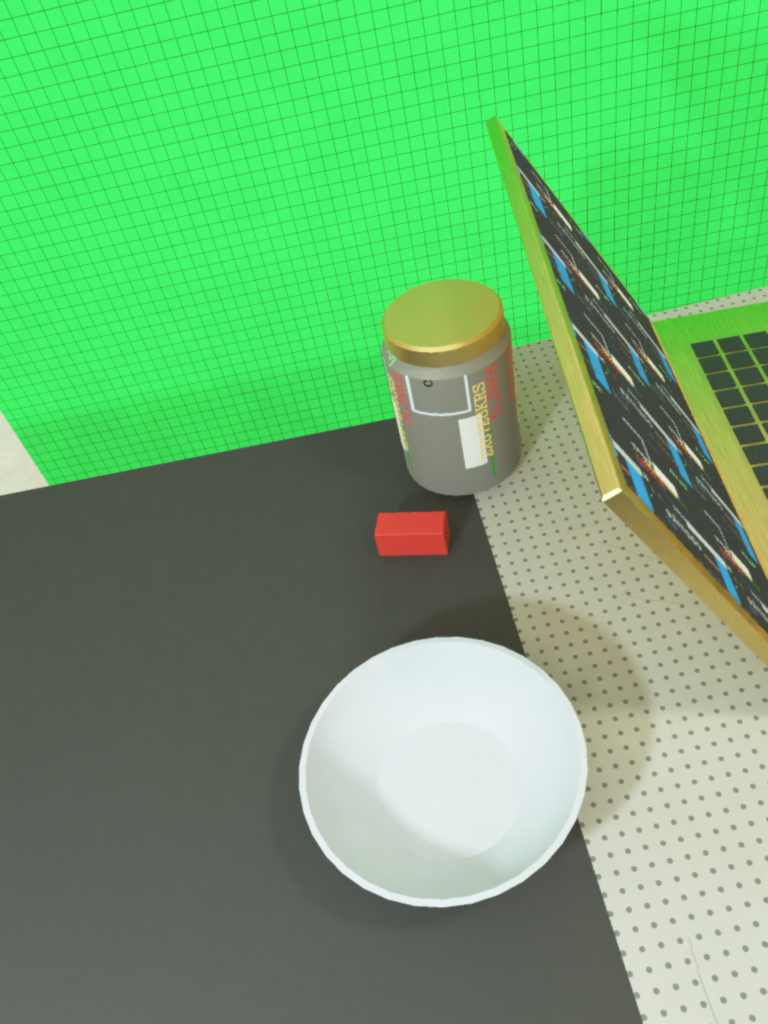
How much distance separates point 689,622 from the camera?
19.38 inches

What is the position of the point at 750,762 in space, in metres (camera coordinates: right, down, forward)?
(0.183, 0.125, 0.431)

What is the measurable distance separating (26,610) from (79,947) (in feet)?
0.788

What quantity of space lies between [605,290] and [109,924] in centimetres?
45.6

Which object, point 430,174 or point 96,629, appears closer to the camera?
point 96,629

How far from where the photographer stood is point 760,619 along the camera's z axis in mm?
401

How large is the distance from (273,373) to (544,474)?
0.550 metres

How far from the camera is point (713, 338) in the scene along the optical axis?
639 millimetres

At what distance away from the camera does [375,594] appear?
54.8cm

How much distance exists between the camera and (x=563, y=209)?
0.579m

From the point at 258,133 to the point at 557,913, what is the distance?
74.9 cm

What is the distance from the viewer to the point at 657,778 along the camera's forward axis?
43.4 centimetres

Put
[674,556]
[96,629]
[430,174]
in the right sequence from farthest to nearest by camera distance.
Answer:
[430,174] > [96,629] > [674,556]

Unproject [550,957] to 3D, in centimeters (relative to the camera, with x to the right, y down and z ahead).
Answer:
(7.5, 20.0, 38.8)

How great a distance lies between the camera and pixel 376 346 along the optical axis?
104.7 cm

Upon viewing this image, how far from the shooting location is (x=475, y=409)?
53.2 cm

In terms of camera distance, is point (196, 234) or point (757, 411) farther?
point (196, 234)
